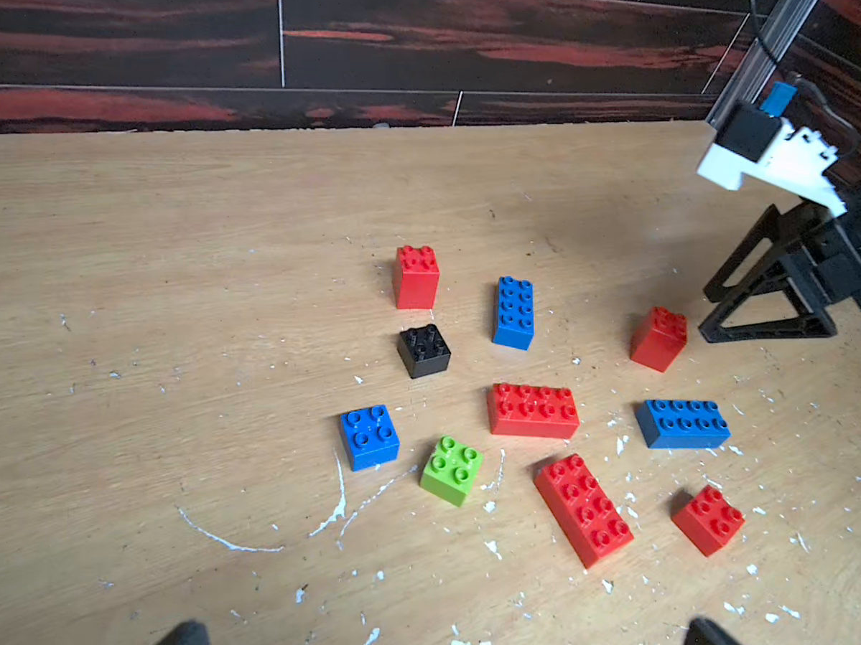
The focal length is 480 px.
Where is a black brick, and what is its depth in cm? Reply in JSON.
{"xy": [425, 350], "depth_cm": 36.7}
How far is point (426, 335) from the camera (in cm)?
37.9
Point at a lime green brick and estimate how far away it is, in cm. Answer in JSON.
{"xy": [452, 470], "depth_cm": 31.4}
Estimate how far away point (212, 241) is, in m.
0.43
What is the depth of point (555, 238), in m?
0.53
